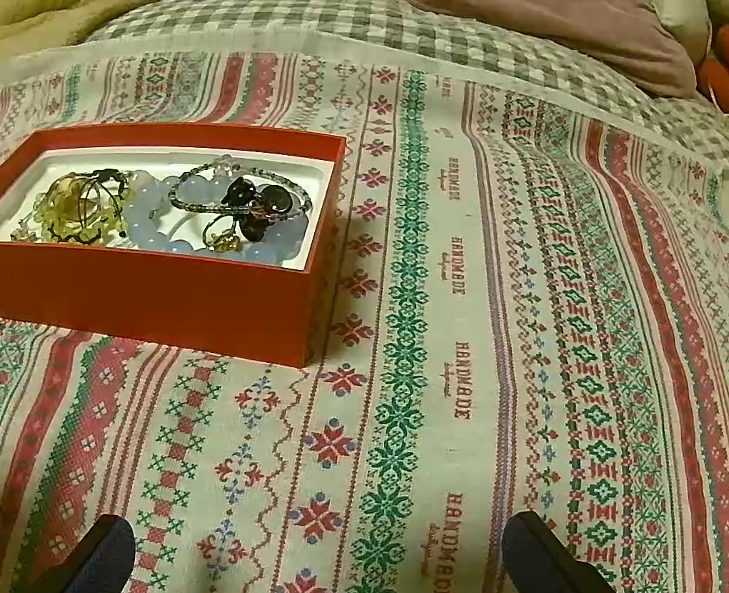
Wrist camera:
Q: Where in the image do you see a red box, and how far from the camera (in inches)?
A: (148, 295), 5.9 inches
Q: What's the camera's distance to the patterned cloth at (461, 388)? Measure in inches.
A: 6.9
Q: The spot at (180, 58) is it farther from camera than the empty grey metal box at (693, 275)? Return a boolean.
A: not in view
